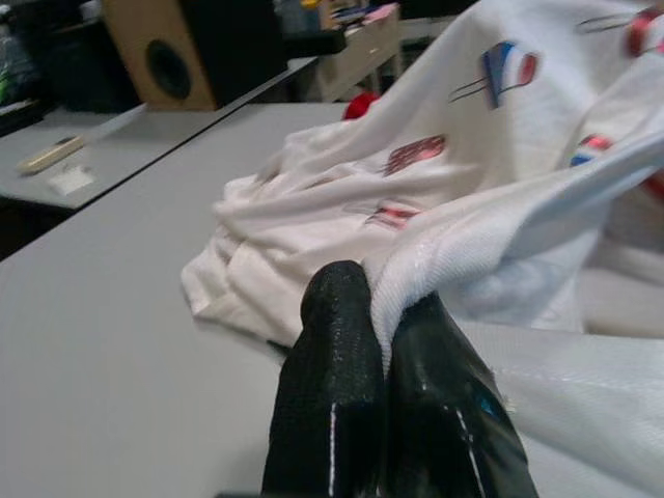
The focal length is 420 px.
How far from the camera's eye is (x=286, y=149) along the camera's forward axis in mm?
411

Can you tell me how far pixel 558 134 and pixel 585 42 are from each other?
5.5 centimetres

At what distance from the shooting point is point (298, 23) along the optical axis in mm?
1018

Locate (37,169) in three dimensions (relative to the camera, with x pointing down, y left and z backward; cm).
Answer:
(-14.0, 52.6, -74.5)

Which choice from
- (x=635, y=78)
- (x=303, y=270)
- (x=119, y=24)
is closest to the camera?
(x=635, y=78)

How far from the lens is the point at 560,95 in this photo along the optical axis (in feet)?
0.730

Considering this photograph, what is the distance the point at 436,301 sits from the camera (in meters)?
0.071

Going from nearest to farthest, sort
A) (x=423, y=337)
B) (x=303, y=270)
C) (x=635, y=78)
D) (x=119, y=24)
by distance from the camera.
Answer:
(x=423, y=337) < (x=635, y=78) < (x=303, y=270) < (x=119, y=24)

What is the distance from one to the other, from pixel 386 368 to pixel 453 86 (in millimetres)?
271

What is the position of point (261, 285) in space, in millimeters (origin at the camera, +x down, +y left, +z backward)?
(30, 57, -335)

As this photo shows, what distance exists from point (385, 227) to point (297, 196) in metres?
0.095

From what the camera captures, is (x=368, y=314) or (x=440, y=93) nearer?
(x=368, y=314)

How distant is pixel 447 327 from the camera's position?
0.067m

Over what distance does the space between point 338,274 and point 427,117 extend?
0.277m

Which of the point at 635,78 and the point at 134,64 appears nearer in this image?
the point at 635,78

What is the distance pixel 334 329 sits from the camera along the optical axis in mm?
65

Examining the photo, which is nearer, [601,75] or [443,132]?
[601,75]

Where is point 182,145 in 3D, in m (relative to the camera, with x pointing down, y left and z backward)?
(-0.179, 0.264, -0.733)

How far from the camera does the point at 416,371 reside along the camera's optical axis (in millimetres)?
60

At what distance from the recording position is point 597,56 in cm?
22.1

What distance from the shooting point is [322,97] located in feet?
3.387

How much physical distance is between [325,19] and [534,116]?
3.184ft

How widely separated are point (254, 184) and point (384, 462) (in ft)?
1.321
